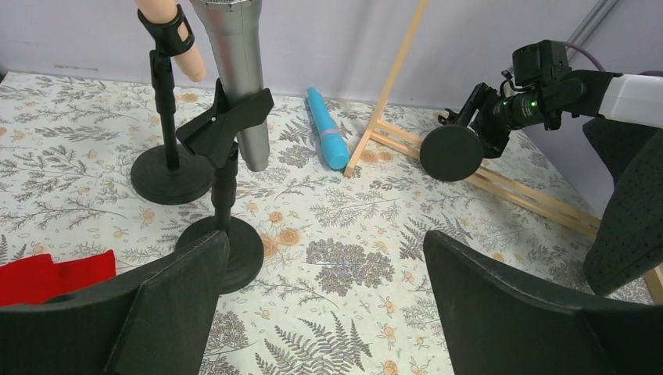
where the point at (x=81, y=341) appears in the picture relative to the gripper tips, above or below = below
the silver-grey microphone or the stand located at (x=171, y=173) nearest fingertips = silver-grey microphone
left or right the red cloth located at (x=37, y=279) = left
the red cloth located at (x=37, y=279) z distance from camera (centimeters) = 32.9
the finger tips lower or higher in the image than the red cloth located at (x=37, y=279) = higher
